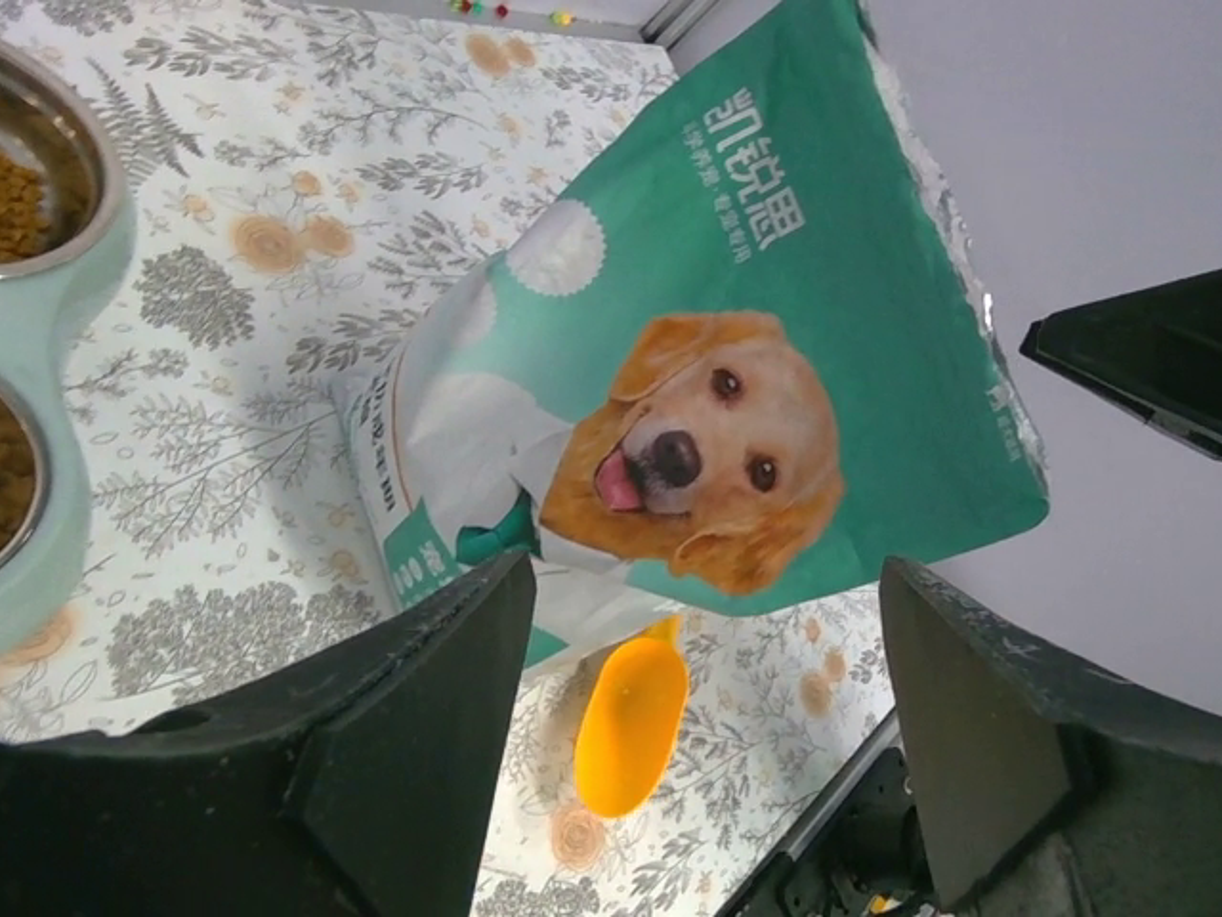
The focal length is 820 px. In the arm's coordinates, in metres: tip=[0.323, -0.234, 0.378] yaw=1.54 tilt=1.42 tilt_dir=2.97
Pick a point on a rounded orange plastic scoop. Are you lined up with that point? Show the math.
Rounded orange plastic scoop: pixel (640, 692)
Going straight down, the gripper lands at: (190, 774)
Gap right in the image ≈ 0.246 m
Gap up in the image ≈ 0.074 m
Image right, in the arm's axes = (cos(yaw), sin(yaw)) = (cos(1.54), sin(1.54)) = (0.031, 1.000)
Image up, in the arm's axes = (-sin(yaw), cos(yaw)) = (-1.000, 0.031)
Move = gap right × image right + gap up × image up = 0.246 × (0.031, 1.000) + 0.074 × (-1.000, 0.031) = (-0.066, 0.248) m
Target = tip + move = (0.323, -0.234) + (-0.066, 0.248) = (0.257, 0.014) m
Distance to move = √((-0.066)² + 0.248²) = 0.257 m
Lined up (within 0.02 m)? 0.257 ≥ 0.02, so no
